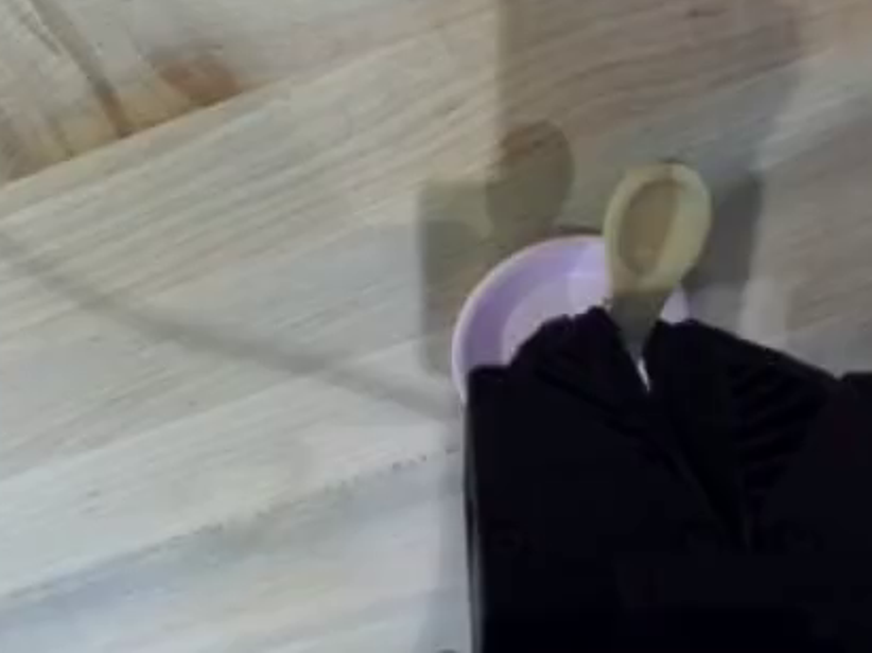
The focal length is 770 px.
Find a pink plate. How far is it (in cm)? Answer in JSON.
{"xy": [548, 283], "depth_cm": 24.2}
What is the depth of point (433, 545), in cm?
29.3
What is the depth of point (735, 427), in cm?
15.7
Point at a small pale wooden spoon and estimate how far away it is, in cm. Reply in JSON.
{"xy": [656, 225], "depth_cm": 19.1}
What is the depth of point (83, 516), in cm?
27.2
